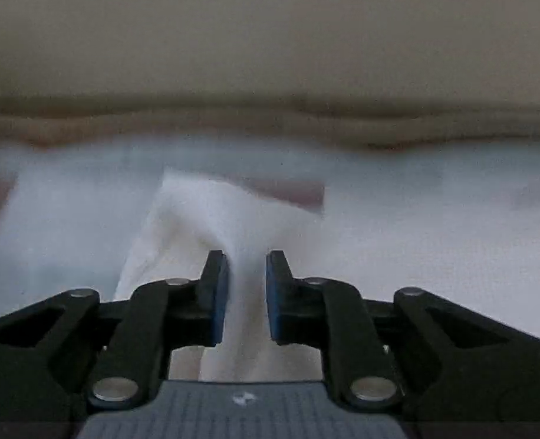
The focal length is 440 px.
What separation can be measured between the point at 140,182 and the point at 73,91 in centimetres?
11.0

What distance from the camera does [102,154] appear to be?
11.42 inches

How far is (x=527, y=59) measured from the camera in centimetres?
26.0

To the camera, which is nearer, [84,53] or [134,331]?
[134,331]

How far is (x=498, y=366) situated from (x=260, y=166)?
0.223 m

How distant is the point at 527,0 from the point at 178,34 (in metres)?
0.238

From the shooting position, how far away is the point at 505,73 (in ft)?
0.890

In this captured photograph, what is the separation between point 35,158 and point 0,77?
3.43 inches

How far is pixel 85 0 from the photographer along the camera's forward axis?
251mm

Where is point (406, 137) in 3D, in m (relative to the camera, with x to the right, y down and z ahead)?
(0.093, -0.054, 0.287)

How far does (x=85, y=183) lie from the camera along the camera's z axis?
27.5 centimetres

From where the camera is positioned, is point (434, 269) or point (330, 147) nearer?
point (434, 269)

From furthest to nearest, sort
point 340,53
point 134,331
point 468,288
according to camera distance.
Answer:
point 340,53, point 468,288, point 134,331

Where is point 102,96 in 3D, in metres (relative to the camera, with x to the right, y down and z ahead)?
(-0.129, -0.094, 0.314)

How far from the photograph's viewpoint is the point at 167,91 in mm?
309

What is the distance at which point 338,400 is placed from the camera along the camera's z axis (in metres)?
0.066

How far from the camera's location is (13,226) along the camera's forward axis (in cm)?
25.5
